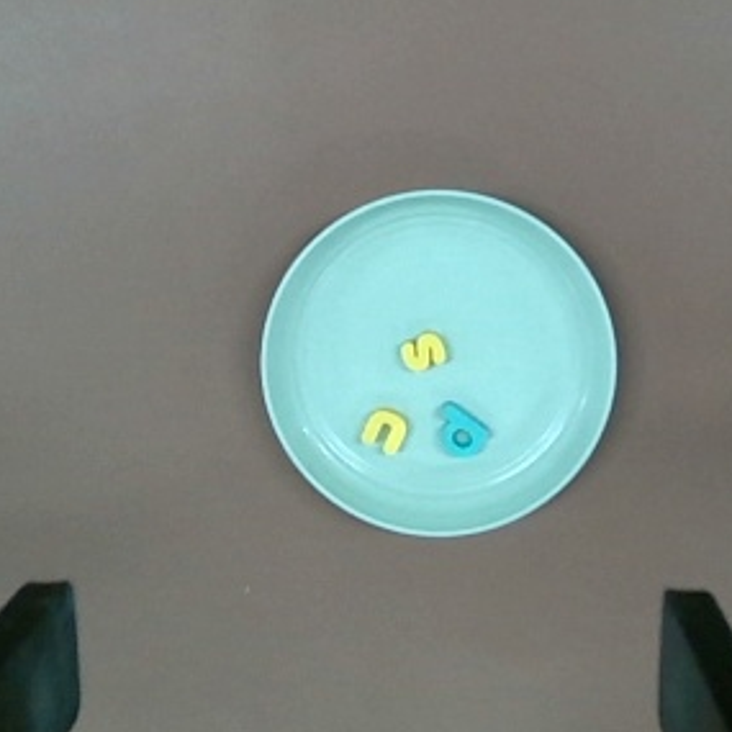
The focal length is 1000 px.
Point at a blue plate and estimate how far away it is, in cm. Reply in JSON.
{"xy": [440, 355], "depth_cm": 56.9}
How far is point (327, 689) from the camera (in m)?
0.61
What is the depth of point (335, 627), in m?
0.60
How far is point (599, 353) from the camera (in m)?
0.56
